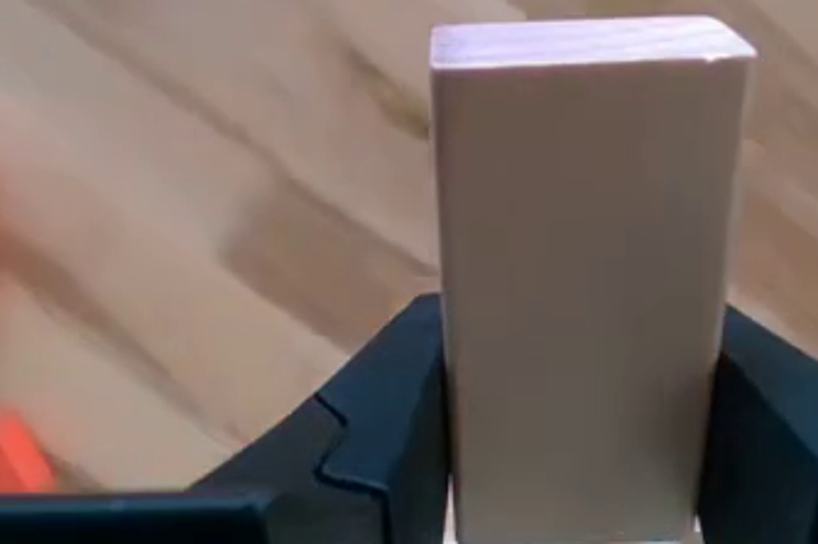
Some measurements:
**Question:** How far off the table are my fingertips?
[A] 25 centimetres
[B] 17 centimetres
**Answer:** B

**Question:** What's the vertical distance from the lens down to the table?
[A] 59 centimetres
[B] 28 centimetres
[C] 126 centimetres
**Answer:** B

